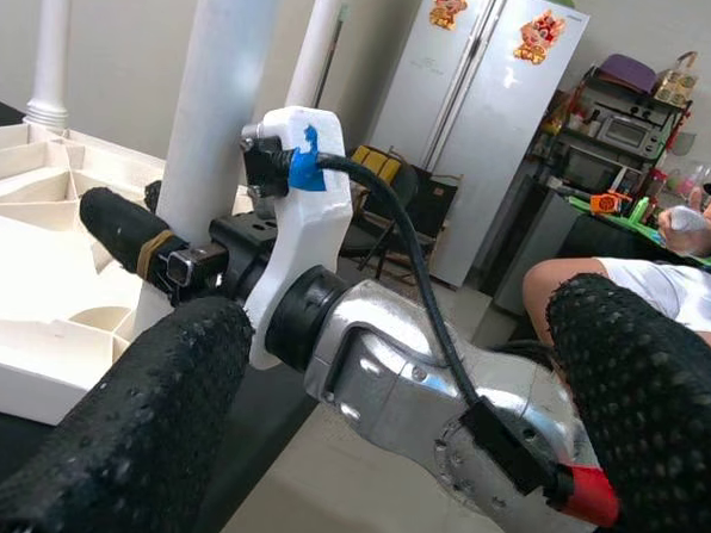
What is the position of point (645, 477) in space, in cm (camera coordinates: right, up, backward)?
(4.2, -3.0, -6.9)

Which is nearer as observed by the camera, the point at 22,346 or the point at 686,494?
the point at 686,494

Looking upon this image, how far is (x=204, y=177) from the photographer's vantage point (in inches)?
9.39

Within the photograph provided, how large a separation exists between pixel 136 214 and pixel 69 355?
118 mm

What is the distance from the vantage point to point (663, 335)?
2.94 inches

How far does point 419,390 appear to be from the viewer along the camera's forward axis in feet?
0.657

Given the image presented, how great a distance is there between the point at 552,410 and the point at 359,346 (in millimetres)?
83

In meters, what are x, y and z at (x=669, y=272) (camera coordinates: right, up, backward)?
(0.684, -0.013, -1.039)

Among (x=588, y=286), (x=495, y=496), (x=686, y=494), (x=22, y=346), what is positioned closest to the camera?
(x=686, y=494)

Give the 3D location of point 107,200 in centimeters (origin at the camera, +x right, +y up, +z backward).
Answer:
(-12.7, 3.4, -25.1)

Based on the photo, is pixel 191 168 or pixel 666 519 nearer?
pixel 666 519

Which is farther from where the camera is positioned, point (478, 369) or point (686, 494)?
point (478, 369)

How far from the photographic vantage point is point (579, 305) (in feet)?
0.310

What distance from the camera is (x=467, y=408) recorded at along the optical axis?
0.625 feet

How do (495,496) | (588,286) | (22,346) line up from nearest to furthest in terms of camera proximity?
(588,286), (495,496), (22,346)

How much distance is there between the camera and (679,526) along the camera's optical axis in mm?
63

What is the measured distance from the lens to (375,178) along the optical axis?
207 mm

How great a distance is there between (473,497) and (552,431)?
0.155ft

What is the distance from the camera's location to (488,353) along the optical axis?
223 mm

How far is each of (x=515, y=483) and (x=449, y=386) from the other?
43 mm

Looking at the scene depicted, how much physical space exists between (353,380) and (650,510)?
0.509 feet

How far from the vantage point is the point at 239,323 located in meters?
0.096
